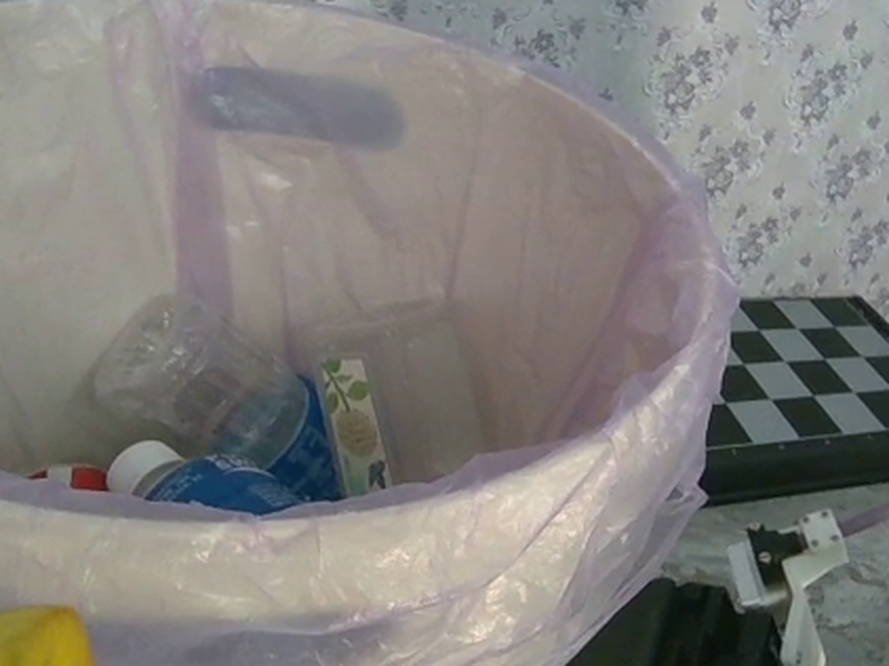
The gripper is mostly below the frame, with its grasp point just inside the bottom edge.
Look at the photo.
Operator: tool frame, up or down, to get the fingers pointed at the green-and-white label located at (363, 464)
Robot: down
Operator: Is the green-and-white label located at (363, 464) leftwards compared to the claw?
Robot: Yes
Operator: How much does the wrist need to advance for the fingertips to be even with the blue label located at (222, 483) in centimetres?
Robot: 17.9
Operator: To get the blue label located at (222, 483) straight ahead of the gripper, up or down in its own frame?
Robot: down
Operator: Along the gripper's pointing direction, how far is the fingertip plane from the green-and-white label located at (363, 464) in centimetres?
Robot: 22.6
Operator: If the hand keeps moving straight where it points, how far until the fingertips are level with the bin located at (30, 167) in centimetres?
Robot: 23.7
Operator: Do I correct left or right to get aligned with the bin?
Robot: left
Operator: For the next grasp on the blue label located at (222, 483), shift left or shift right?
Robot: left
